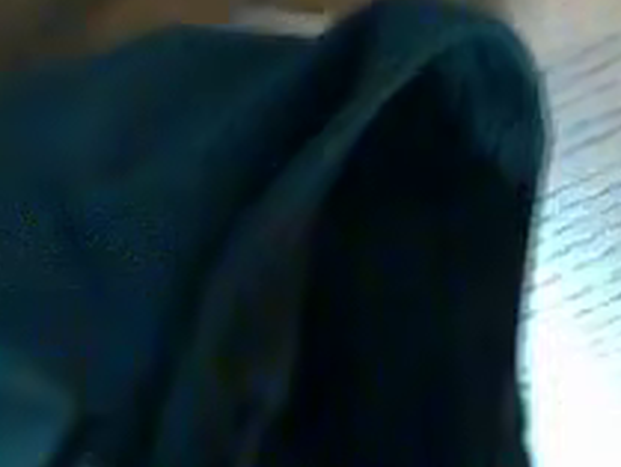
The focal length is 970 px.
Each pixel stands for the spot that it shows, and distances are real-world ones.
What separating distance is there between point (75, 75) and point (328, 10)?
1.75 inches

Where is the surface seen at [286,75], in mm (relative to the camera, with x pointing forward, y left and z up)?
(155, 4, 26)

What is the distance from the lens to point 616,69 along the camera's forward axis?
16.6 centimetres

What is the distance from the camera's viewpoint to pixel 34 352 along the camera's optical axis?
0.589 ft

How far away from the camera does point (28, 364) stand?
0.18 m

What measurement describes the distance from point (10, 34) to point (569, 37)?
0.09 m

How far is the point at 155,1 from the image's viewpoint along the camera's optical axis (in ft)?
0.52

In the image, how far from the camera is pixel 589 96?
0.17 metres

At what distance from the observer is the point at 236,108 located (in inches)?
6.21

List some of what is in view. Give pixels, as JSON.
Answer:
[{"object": "leg cuff", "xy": [423, 105]}]

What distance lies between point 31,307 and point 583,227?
3.98 inches

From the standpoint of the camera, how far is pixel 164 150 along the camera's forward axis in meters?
0.16

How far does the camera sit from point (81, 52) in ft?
0.53

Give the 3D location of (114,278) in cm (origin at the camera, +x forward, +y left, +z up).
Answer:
(17.1, 3.5, -0.8)
